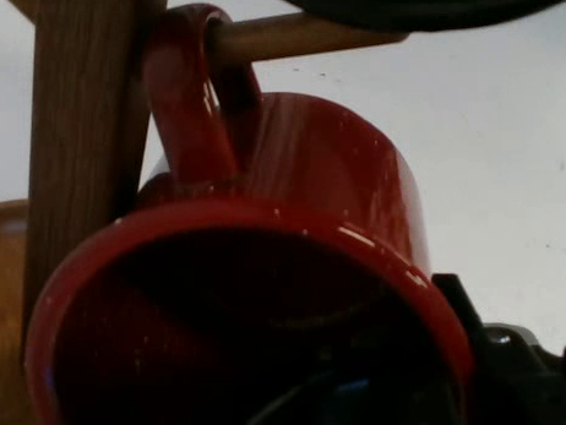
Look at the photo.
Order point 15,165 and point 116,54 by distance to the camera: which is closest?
point 116,54
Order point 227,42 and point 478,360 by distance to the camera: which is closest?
point 478,360
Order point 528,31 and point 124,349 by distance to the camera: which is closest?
point 124,349
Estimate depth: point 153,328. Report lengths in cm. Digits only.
19
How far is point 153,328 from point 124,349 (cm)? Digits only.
1
